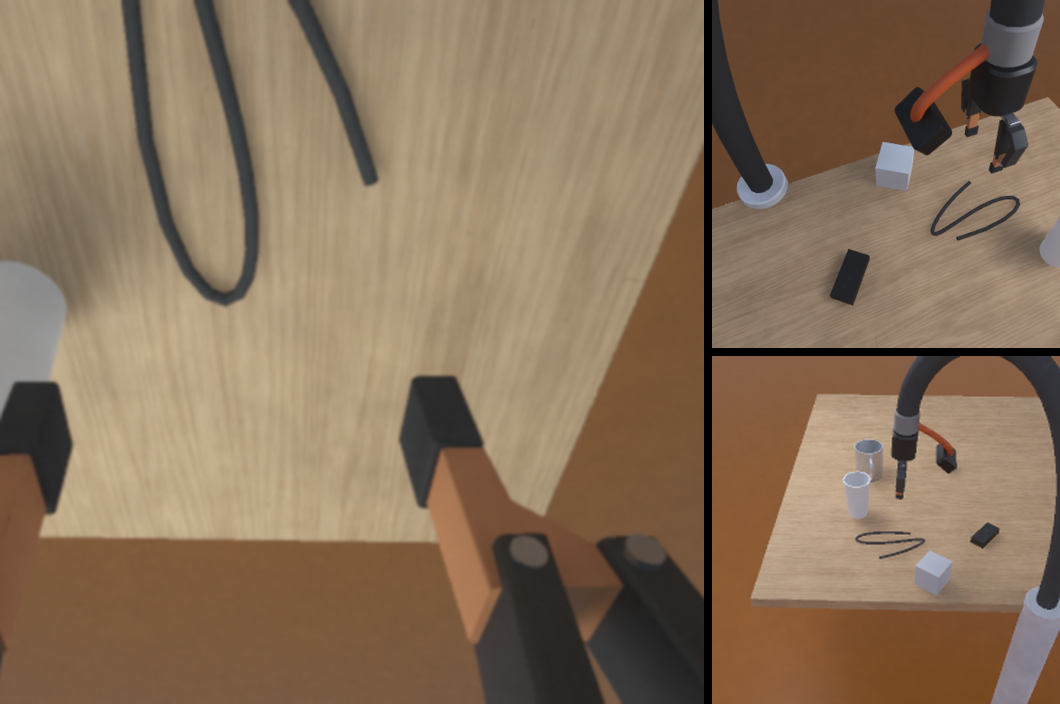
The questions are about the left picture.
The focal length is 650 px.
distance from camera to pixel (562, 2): 24.9 cm
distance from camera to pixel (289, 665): 237.8 cm
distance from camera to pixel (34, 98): 24.7 cm
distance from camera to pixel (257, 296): 32.3 cm
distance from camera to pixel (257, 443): 39.7 cm
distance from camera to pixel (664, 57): 26.6 cm
